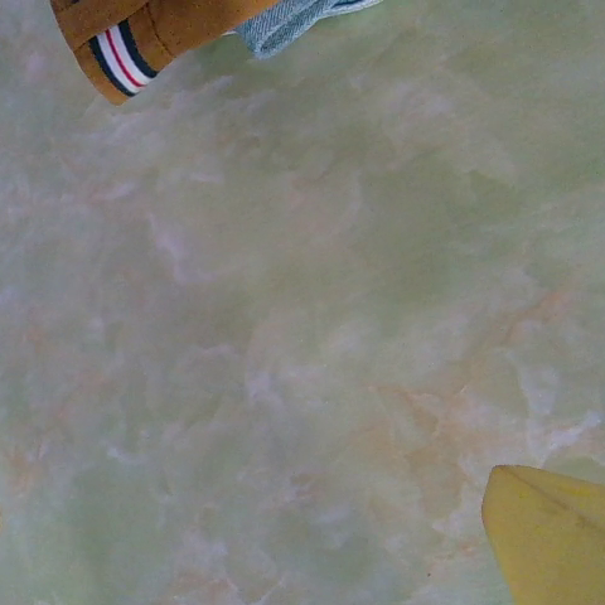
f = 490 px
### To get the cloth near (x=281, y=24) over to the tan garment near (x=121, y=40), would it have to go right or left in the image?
left

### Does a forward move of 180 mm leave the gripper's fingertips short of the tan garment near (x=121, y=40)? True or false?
false

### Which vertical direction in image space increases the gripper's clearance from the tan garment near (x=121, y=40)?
down

